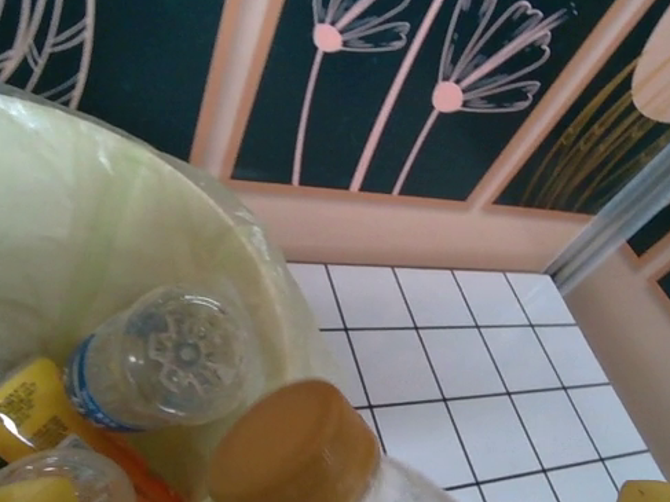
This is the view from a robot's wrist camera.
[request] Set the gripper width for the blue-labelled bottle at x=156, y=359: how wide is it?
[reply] 62 mm
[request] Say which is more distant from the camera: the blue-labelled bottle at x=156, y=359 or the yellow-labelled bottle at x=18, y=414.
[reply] The yellow-labelled bottle
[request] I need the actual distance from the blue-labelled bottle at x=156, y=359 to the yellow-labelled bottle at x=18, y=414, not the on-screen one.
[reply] 114 mm
